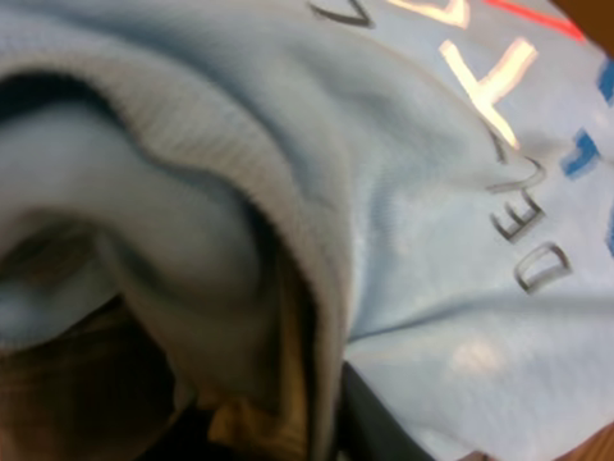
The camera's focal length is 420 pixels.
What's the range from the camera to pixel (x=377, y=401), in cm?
about 7.2 centimeters

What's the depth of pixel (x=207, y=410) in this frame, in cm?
about 6.7 centimeters

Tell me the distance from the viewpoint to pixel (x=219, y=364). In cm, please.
about 8.4 centimeters

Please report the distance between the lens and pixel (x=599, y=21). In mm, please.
about 310 millimeters

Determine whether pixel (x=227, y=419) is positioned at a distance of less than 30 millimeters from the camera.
no

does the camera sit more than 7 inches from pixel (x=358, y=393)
no

